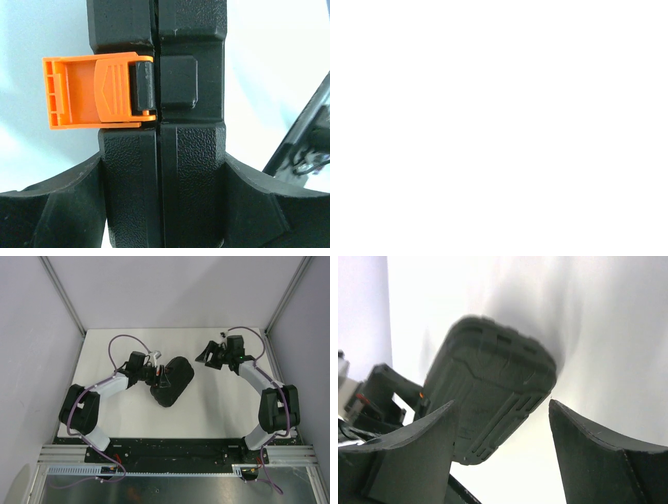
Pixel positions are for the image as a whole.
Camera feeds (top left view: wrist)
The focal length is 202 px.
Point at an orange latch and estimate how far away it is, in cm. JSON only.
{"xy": [88, 93], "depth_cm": 10.8}
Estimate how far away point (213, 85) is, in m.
0.103
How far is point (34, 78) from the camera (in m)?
0.175
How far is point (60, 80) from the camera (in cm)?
10.3
